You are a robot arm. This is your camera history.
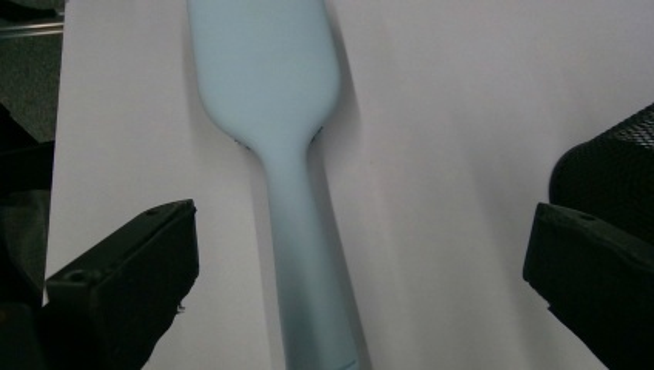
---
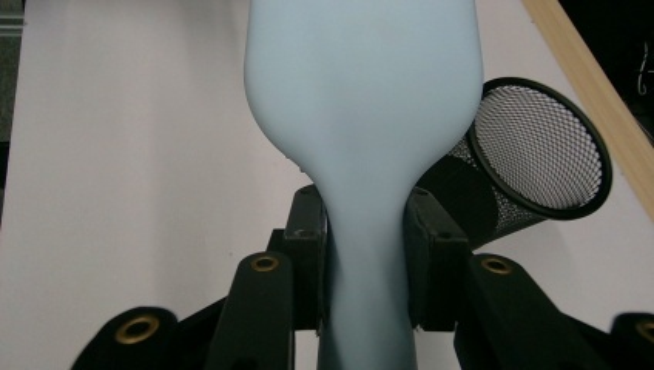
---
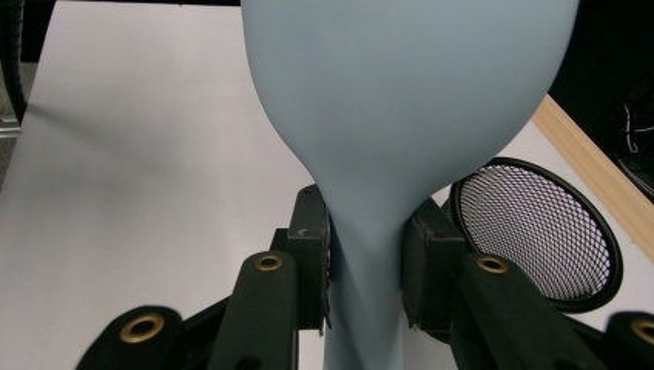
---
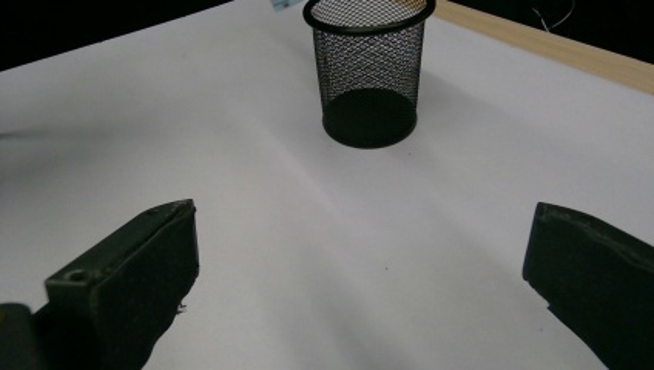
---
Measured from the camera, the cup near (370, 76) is 23 cm away.
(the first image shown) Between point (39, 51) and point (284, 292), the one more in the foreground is point (284, 292).
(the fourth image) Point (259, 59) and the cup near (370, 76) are 22 cm apart.
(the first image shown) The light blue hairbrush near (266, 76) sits 16 cm from the camera.
